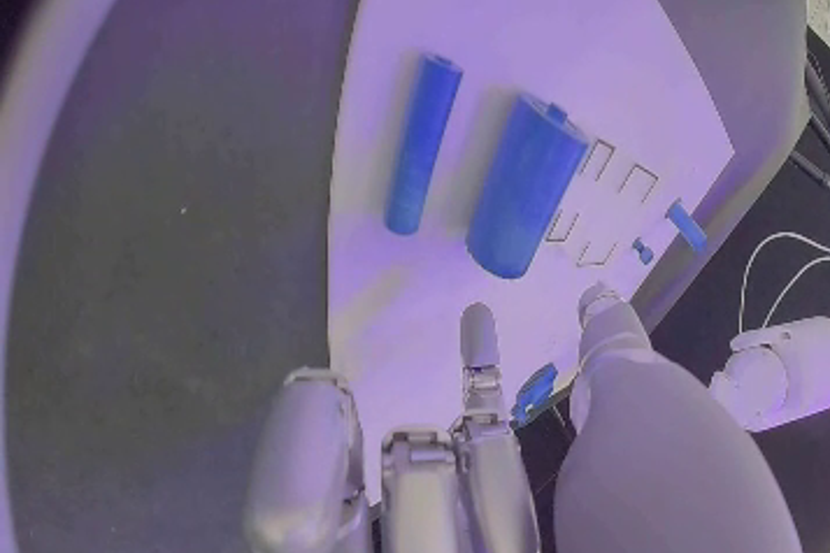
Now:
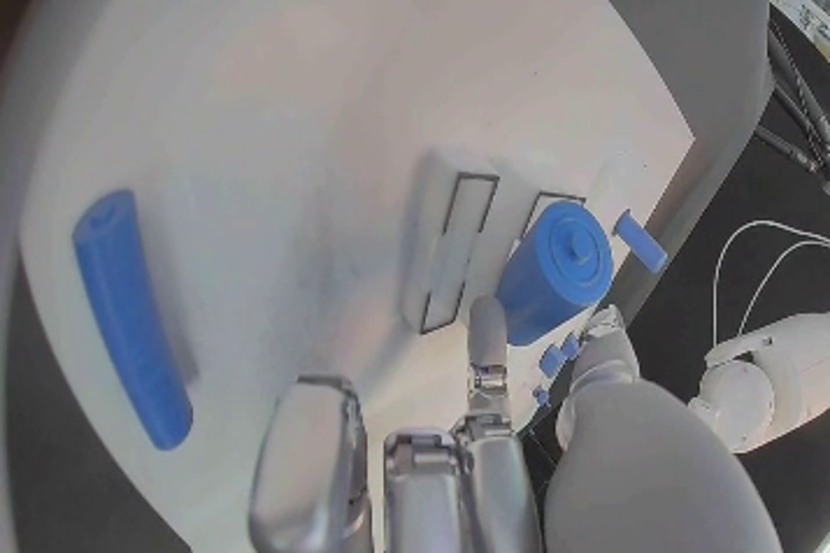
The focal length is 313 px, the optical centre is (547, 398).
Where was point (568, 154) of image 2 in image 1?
[646, 143]
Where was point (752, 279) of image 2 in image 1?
[778, 292]
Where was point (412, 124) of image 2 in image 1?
[574, 98]
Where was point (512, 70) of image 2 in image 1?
[627, 81]
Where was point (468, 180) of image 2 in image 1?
[599, 140]
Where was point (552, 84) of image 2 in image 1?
[645, 94]
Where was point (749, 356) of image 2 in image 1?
[769, 346]
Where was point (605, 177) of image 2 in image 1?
[666, 167]
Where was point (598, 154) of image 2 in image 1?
[664, 148]
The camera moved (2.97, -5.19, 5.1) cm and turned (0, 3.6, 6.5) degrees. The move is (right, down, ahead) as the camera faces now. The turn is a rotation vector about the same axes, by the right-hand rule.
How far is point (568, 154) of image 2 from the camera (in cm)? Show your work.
Match in image 1: (646, 143)
Lens distortion: too large to triangulate
Depth by eye ≈ 13.2 cm
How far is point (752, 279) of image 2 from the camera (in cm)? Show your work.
Match in image 1: (778, 292)
Lens distortion: too large to triangulate
Depth by eye ≈ 62.1 cm
